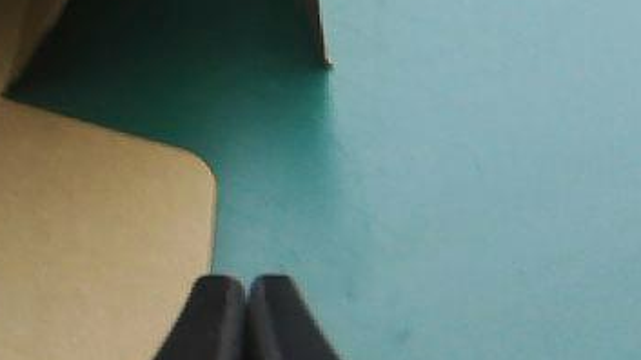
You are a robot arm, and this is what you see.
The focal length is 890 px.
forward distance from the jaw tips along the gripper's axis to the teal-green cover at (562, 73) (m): 0.235
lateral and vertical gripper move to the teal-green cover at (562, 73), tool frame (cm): 12.8 to the right, 4.2 down
